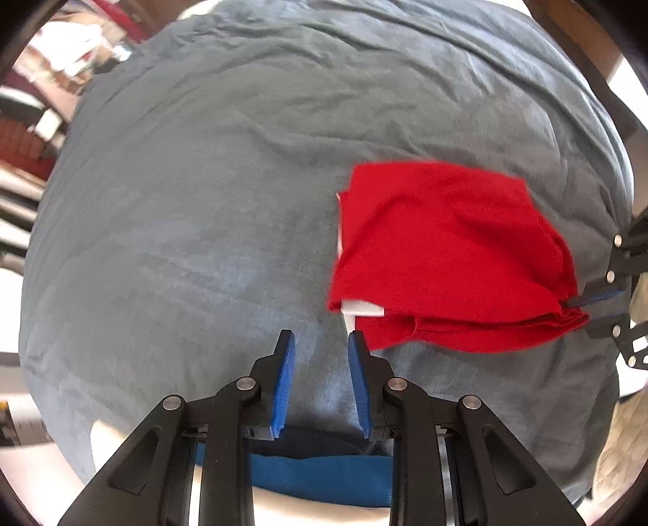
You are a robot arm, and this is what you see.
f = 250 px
Input: In this picture, how far from the camera is point [406, 127]?
Output: 234 millimetres
Input: Which one is more in the foreground, point [305, 430] or point [475, 399]?
Output: point [475, 399]
Input: Does point [132, 198] fall at a range of less than 200 millimetres from the camera?
Output: no
